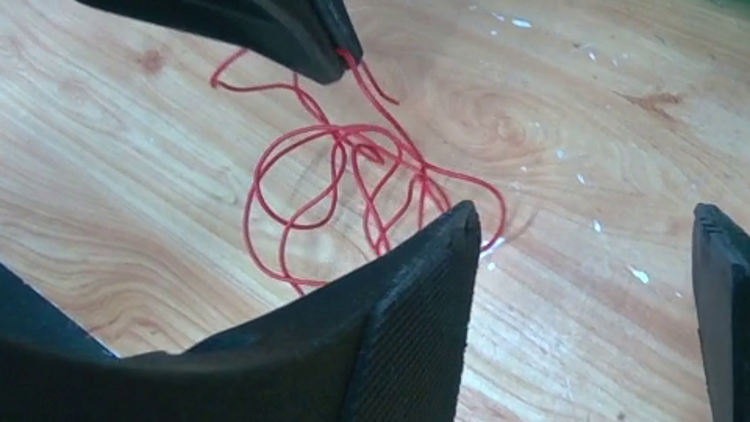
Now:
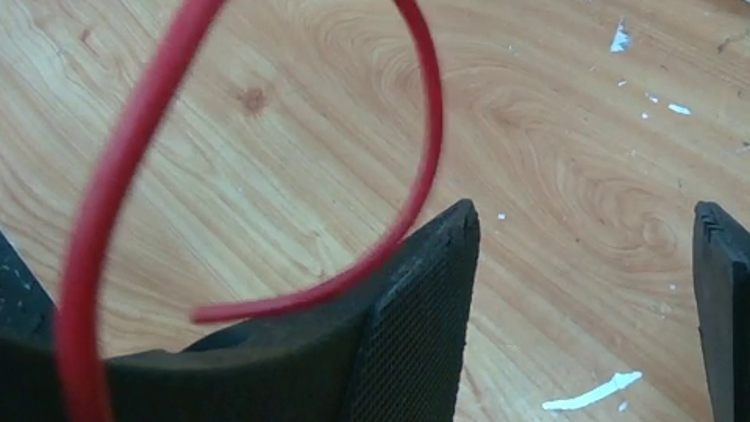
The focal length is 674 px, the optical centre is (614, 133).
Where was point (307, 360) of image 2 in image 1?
on the gripper
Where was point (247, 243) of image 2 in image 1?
[166, 184]
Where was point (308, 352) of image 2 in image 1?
on the gripper
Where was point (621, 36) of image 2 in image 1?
out of view
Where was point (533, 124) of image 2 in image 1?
[401, 51]
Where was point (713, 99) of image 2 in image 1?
[548, 11]
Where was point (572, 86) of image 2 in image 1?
[431, 15]
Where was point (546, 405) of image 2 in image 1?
hidden
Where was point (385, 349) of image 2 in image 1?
on the gripper
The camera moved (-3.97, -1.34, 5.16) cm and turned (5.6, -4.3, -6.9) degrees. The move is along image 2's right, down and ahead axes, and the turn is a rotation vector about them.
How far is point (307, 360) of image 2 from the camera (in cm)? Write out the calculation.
Same point in image 1: it moves with the camera, so can't triangulate
Depth by eye ≈ 6.5 cm
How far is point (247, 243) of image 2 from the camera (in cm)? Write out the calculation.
Same point in image 1: (166, 184)
Lens distortion: small
Without the rotation = (166, 184) rotated by (-5.6, 4.3, 6.9) degrees = (226, 197)
Shift in y = 197 - 243 = -46 px
Pixels from centre = 197 - 133 = 64 px
Depth = (focal length · move down - pixels from centre · move ahead) / shift = (674 · (-1.34) - 64 · 5.16) / (-46) = (-903.16 - 330.24) / (-46) = -1233.4 / (-46) = 26.8 cm
